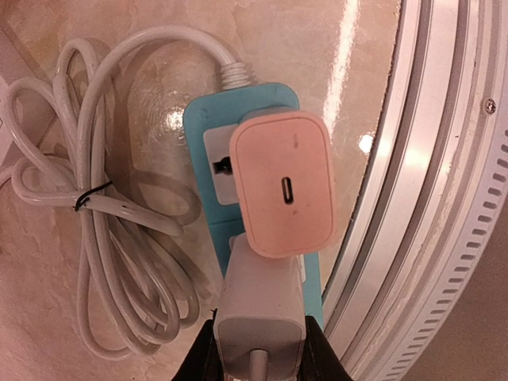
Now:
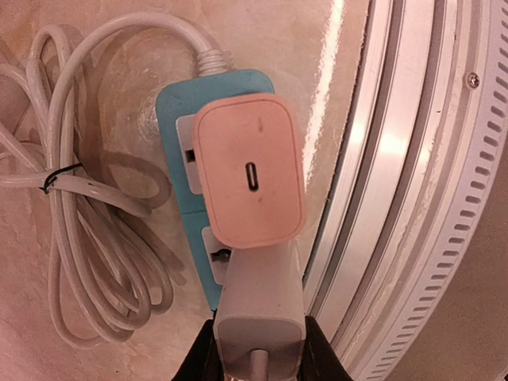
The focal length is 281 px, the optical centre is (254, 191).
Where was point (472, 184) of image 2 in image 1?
[485, 204]
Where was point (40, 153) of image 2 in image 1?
[66, 168]
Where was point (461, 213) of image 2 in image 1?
[473, 232]
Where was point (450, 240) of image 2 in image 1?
[462, 257]
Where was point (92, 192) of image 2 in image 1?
[125, 213]
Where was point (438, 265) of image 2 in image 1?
[450, 280]
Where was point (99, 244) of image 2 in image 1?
[128, 259]
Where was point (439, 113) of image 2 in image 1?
[457, 137]
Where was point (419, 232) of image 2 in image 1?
[433, 249]
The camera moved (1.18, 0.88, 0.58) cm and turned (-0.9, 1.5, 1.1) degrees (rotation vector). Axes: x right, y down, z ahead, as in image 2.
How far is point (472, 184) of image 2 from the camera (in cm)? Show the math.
In image 1: (485, 204)
Lens distortion: too large to triangulate
Depth: about 15.4 cm
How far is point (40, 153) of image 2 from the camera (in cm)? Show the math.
In image 1: (66, 168)
Lens distortion: too large to triangulate
Depth: about 12.4 cm
